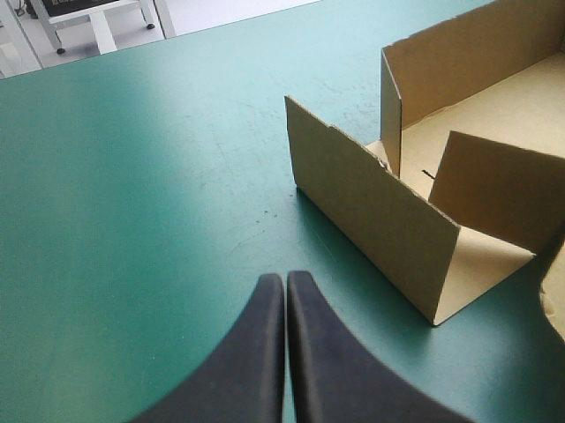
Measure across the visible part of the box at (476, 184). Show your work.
True span ≈ 21.9 cm
Endpoints: (403, 40), (519, 267)
Span in the image = √((519 - 403)² + (267 - 40)²) = 255 px
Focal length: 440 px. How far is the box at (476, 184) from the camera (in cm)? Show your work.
Depth = focal length × true span / span in the image = 440 × 21.9 / 255 = 37.8 cm
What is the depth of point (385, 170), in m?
0.280
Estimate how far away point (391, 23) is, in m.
0.680
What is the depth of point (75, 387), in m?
0.301
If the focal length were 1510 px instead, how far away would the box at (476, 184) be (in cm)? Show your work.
Depth = focal length × true span / span in the image = 1510 × 21.9 / 255 = 129.7 cm
